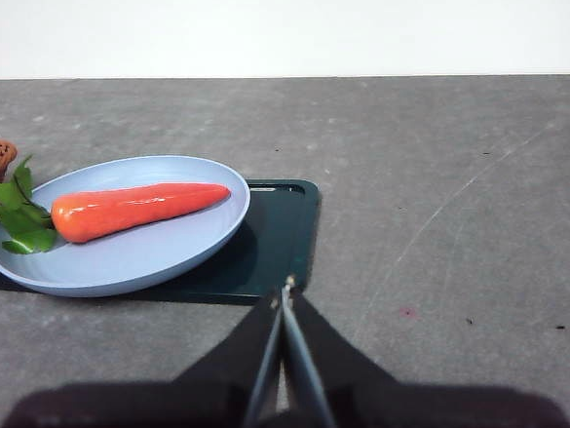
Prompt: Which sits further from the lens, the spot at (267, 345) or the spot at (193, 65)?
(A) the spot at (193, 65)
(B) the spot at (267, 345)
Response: (A)

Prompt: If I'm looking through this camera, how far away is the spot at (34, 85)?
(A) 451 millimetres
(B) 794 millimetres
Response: (B)

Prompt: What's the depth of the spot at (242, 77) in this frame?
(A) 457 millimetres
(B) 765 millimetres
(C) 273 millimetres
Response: (B)

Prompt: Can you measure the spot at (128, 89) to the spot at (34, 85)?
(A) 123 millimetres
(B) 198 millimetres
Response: (B)

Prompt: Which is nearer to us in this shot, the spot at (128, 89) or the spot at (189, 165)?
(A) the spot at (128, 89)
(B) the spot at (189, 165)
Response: (B)

